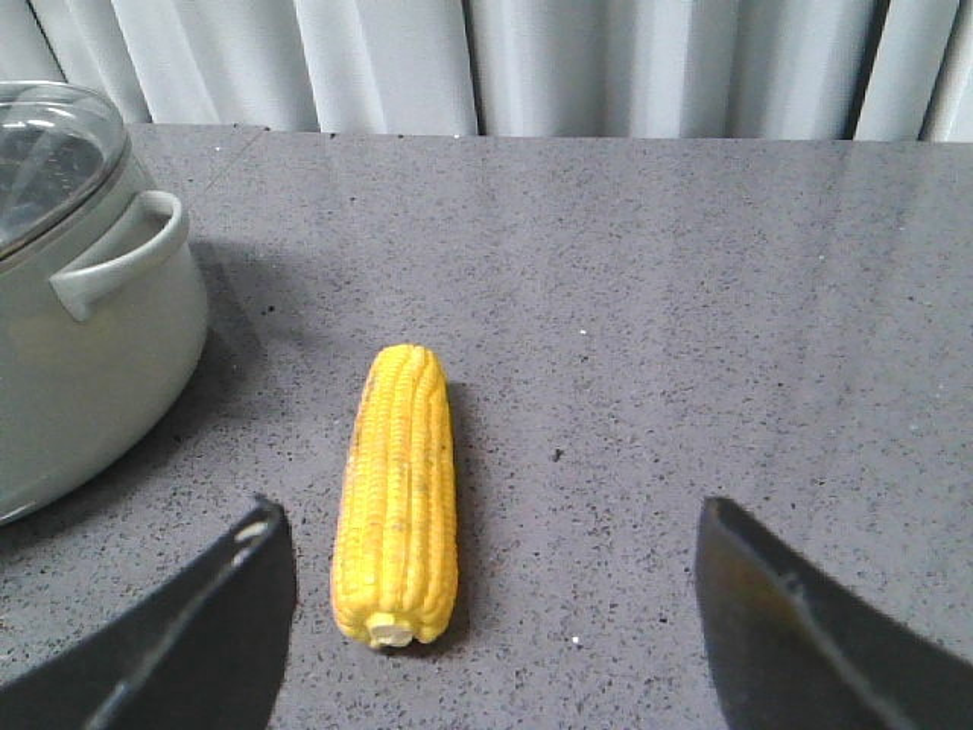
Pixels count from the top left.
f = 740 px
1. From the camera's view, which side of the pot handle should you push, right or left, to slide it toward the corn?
Left.
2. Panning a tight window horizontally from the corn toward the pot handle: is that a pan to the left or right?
Left.
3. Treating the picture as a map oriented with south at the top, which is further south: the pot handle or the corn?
The pot handle.
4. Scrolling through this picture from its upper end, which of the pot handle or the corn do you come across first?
The pot handle.
